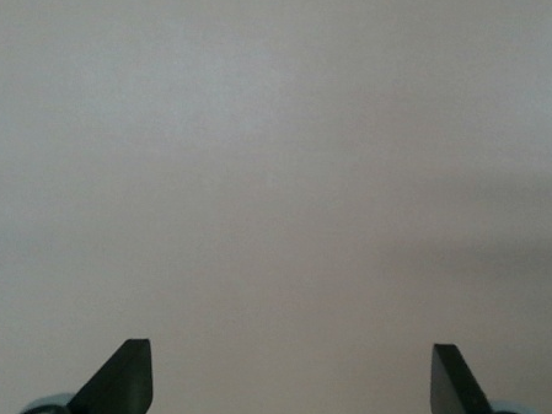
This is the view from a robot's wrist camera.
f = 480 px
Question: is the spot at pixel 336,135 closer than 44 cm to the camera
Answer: No

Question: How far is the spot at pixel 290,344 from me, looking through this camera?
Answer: 63.3 cm, roughly.

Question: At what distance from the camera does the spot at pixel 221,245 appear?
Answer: That's 62.5 cm.

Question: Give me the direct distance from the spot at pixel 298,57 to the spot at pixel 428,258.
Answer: Estimated: 29.7 cm.

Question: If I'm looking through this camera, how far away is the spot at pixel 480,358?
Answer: It's about 59.7 cm away.

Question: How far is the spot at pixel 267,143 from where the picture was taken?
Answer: 59.5 cm.

